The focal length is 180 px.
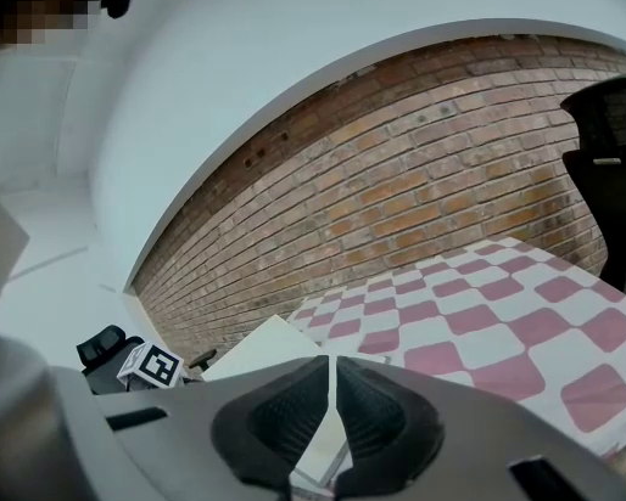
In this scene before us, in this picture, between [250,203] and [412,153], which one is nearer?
[412,153]

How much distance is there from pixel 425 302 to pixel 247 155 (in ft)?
2.71

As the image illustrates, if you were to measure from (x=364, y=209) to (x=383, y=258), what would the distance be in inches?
7.22

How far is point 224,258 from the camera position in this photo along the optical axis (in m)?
0.92

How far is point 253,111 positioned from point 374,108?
1.283 ft

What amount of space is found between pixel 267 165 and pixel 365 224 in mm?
449

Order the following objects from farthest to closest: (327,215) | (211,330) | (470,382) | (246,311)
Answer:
(211,330) → (246,311) → (327,215) → (470,382)

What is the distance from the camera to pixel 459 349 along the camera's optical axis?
20.1cm

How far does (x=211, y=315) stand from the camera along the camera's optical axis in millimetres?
1126

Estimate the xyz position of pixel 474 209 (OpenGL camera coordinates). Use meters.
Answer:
(0.515, 0.143, -0.463)

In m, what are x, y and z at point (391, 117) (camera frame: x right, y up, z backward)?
(0.242, 0.437, -0.496)

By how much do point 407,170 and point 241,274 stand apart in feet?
2.78

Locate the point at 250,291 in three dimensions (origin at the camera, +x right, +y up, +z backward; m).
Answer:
(-0.323, -0.205, -0.912)

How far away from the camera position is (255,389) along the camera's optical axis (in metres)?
0.06

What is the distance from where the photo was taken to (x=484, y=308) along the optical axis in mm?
241

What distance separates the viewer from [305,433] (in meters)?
0.07

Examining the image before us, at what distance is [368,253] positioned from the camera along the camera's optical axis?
63.8 centimetres

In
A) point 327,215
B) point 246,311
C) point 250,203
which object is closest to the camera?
point 327,215

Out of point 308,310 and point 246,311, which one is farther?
point 246,311

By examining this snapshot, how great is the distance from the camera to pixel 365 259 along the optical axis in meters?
0.65

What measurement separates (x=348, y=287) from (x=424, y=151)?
535mm

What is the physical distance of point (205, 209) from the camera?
2.935 feet

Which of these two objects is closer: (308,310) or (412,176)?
(412,176)
